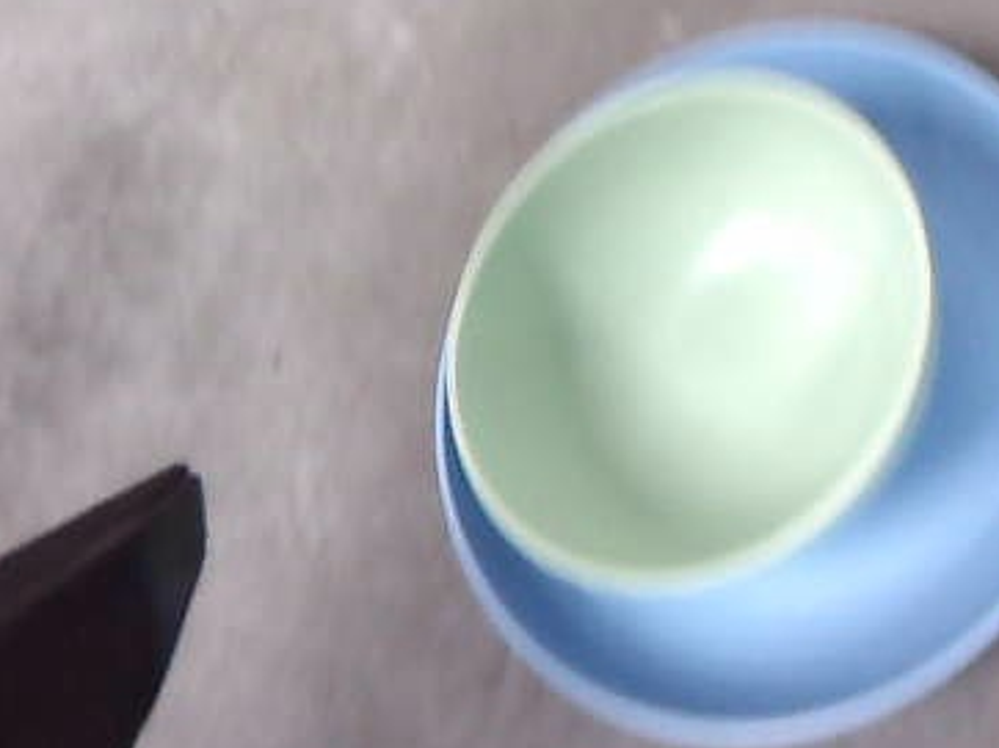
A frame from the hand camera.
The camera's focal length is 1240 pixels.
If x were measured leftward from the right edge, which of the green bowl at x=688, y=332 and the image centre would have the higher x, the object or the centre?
the centre
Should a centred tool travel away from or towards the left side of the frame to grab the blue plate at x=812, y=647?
away from
